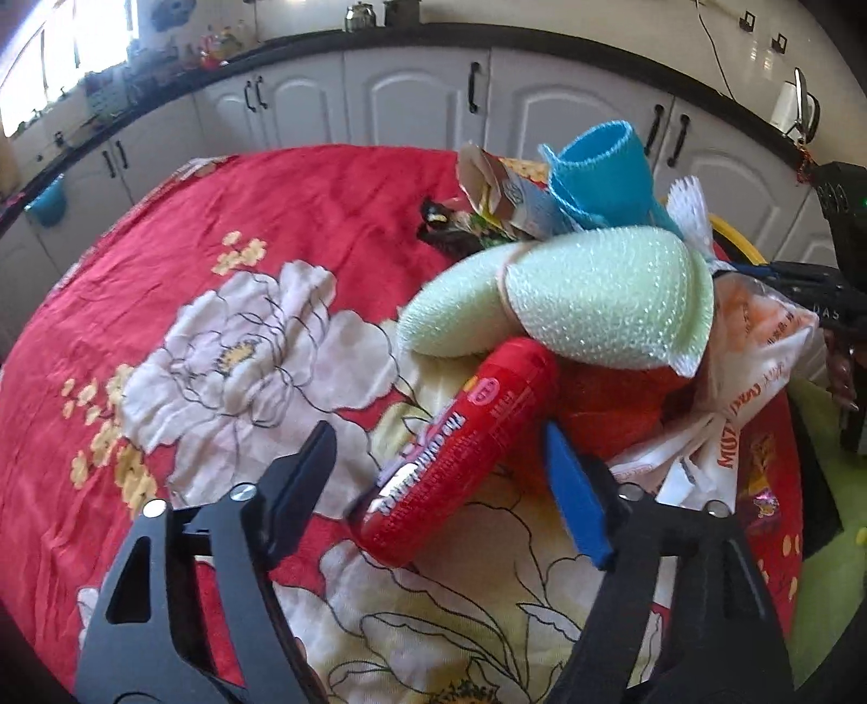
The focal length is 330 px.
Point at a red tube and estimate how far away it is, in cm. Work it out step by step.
Pixel: (461, 450)
Opposite edges: (430, 426), (486, 477)
Span in pixels = sqrt((486 - 430)^2 + (477 - 426)^2) = 76 px
Real span ≈ 2.4 cm
Distance = focal length * real span / span in pixels = 330 * 2.4 / 76 = 10.4 cm
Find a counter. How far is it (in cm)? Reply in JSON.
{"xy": [163, 304], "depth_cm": 17.8}
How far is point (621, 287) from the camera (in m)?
0.08
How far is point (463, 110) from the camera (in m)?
0.63
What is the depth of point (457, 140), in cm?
69.9
